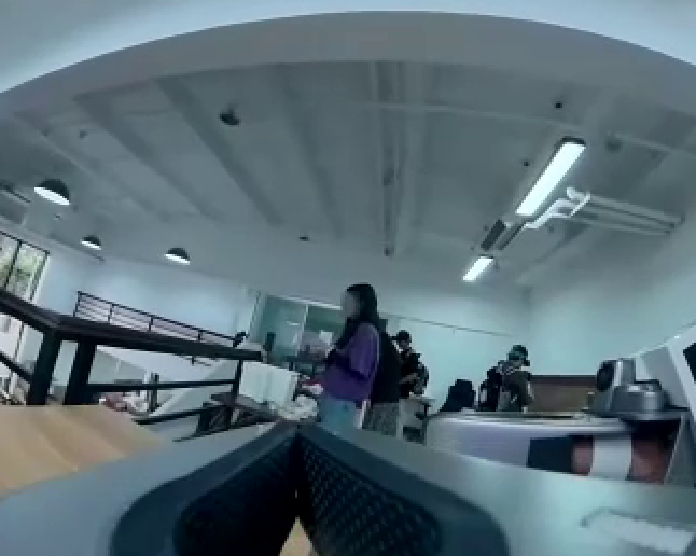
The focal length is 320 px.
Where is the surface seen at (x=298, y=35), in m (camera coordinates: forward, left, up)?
(0.980, 0.146, 0.860)

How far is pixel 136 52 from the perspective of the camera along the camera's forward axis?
1045 mm

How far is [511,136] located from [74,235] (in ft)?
23.957

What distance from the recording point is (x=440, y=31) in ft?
2.980

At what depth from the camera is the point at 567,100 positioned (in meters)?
2.325

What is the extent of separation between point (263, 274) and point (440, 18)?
5.308 metres

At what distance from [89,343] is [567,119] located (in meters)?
3.619

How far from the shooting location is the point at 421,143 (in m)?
3.436

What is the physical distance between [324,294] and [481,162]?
134.70 inches

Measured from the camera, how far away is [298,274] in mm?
5882

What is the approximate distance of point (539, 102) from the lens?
2.456 meters

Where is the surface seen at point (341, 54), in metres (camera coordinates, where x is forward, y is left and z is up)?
(1.053, -0.001, 0.813)

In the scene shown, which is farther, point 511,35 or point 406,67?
point 406,67

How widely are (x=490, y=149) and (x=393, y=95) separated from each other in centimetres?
124.2

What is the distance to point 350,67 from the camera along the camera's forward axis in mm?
2601

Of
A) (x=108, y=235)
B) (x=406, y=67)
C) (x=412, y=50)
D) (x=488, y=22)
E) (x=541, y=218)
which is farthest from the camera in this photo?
(x=108, y=235)

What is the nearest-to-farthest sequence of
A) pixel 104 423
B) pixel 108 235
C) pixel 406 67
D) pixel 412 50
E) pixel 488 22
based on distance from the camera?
pixel 104 423
pixel 488 22
pixel 412 50
pixel 406 67
pixel 108 235

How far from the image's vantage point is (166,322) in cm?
528.3

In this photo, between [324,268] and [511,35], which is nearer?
[511,35]

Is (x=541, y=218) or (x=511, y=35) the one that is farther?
(x=541, y=218)

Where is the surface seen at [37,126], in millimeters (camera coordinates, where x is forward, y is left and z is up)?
(3355, 4719, 2394)

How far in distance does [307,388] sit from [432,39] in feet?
6.581

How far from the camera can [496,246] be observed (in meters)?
4.051
